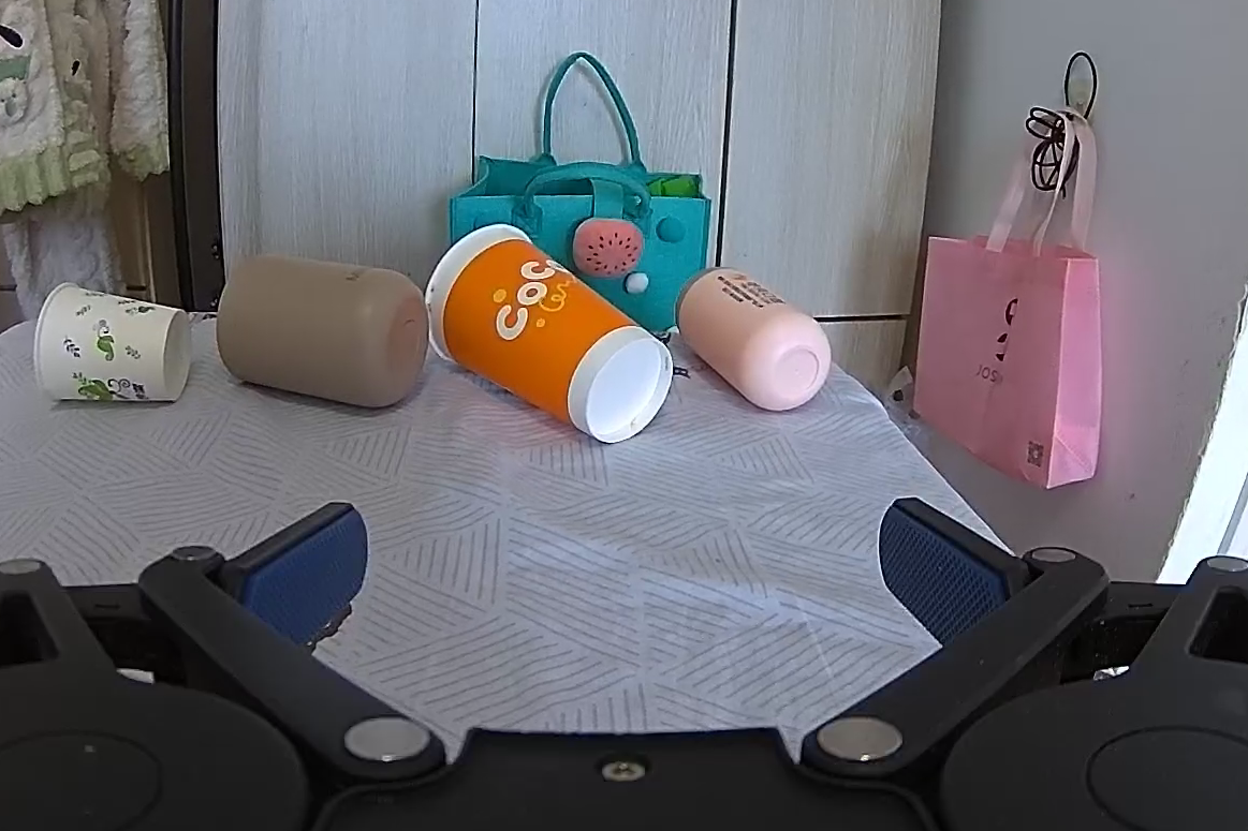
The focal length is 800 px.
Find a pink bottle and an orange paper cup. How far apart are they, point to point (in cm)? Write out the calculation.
Pink bottle: pixel (768, 347), depth ≈ 42.4 cm
Orange paper cup: pixel (505, 309), depth ≈ 41.1 cm
Offset across the image ≈ 14.0 cm
Depth offset = 42.4 - 41.1 = 1.3 cm
Distance = √(offset across the image² + depth offset²) = √(14.0² + 1.3²) = 14.1 cm
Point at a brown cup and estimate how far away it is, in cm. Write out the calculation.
Location: (339, 332)
Opposite edges: (313, 395), (331, 262)
Apparent span = √((331 - 313)² + (395 - 262)²) = 134 px
Physical span ≈ 7.0 cm
Distance = focal length · physical span / apparent span = 800 · 7.0 / 134 = 41.8 cm
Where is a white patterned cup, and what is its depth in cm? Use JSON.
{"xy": [101, 347], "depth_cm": 35.7}
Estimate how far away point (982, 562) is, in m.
0.10
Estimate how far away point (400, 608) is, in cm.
25.7
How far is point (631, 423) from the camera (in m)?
0.39
